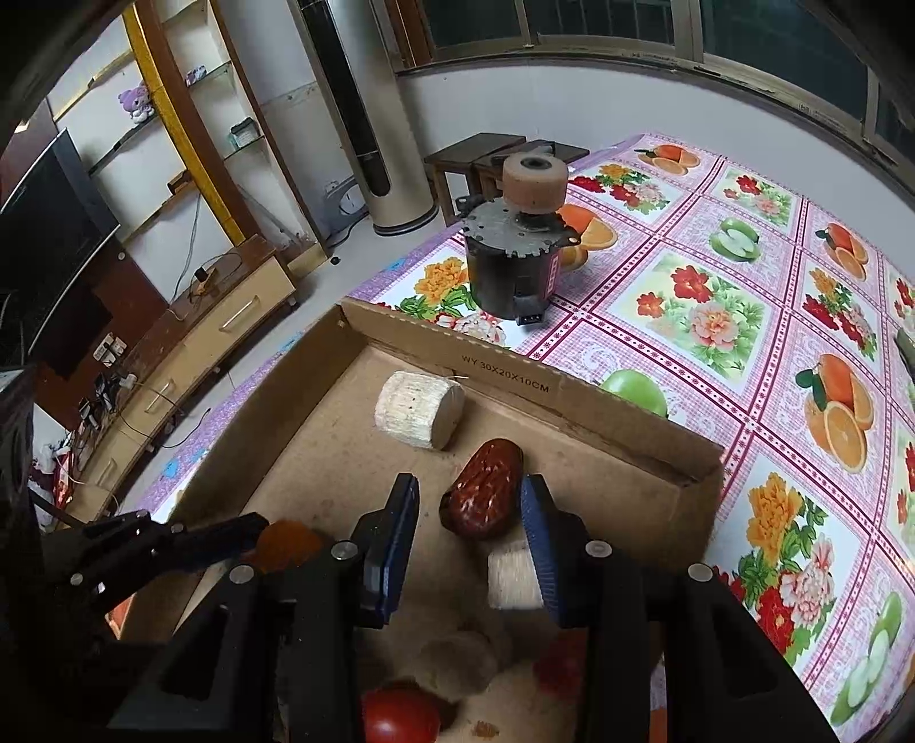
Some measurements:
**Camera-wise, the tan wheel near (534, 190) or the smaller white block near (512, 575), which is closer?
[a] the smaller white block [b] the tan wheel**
a

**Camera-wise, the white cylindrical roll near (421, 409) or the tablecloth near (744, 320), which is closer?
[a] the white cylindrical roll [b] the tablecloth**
a

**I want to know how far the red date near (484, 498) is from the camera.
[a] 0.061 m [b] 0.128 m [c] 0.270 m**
b

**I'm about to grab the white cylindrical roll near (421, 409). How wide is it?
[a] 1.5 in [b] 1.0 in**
a

